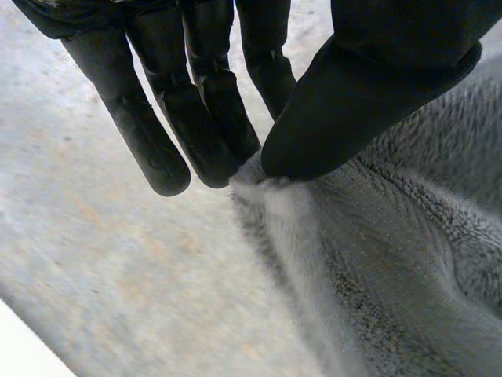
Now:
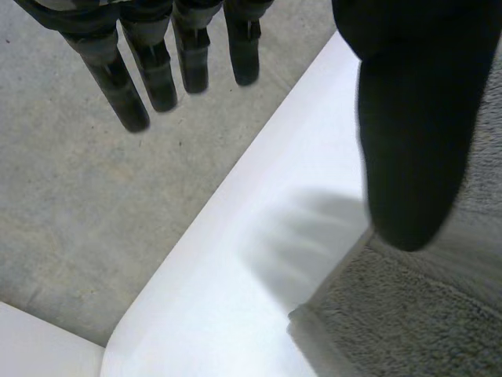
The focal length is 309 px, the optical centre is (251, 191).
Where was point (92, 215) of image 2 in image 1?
out of view
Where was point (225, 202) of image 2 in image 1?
out of view
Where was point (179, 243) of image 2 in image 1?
out of view
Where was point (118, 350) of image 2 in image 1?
out of view
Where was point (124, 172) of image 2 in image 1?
[258, 350]
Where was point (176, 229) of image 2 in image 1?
out of view
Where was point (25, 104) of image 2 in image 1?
[200, 295]
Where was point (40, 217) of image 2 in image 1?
out of view
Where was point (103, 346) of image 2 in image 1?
out of view
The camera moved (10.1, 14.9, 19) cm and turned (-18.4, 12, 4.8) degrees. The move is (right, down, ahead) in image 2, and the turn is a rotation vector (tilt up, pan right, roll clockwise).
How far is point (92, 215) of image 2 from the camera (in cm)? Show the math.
In image 1: out of view, so can't triangulate
Depth by eye ≈ 49.6 cm
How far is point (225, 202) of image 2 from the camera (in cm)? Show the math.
In image 1: out of view, so can't triangulate
Depth by eye ≈ 47.4 cm
